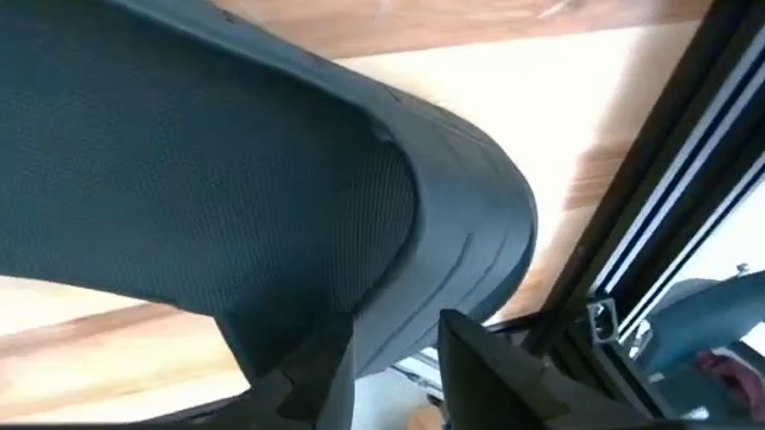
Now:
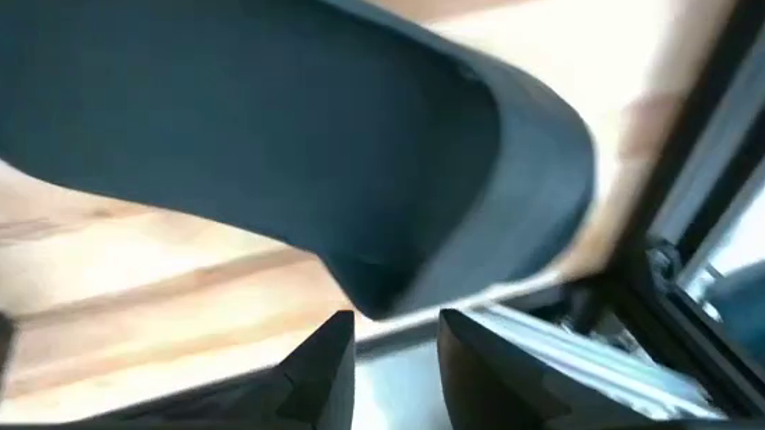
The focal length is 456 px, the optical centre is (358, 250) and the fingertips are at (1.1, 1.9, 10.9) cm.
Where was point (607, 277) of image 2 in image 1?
[547, 320]
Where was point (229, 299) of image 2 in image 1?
[98, 352]
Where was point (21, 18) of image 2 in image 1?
out of view
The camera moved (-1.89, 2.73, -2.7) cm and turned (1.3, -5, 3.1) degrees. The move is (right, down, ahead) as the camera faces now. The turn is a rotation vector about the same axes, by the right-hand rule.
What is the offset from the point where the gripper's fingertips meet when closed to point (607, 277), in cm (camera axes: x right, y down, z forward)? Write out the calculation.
Match in image 1: (547, 320)
Lens distortion: small
Corrected for the turn = (547, 320) rotated by (-1.3, 5, -3.1) degrees = (600, 322)
Parallax in y = 322 - 277 = 45 px
Pixels from centre = 322 - 250 = 72 px
Depth = (focal length * move down - pixels from centre * move ahead) / parallax = (456 * 2.73 - 72 * (-2.7)) / 45 = (1244.88 - (-194.4)) / 45 = 1439.28 / 45 = 32.0 cm
Right of the camera = (x - centre x) * depth / focal length = (607 - 358) * 32.0 / 456 = 17.5 cm
Down from the camera = (y - centre y) * depth / focal length = (277 - 250) * 32.0 / 456 = 1.9 cm
Offset = (right, down, depth) - fingertips = (17.5, 1.9, 32.0) - (1.1, 1.9, 10.9) = (16.4, 0.0, 21.1) cm
Is that point where the fingertips would close? no
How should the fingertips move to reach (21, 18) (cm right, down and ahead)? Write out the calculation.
Match in image 1: out of view, so can't triangulate
Depth by eye ≈ 11.4 cm
Right of the camera ≈ -8.6 cm
Down from the camera ≈ -5.9 cm
Offset = (right, down, depth) - fingertips = (-8.6, -5.9, 11.4) - (1.1, 1.9, 10.9) = (-9.7, -7.8, 0.5) cm
Is that point where the fingertips would close? no
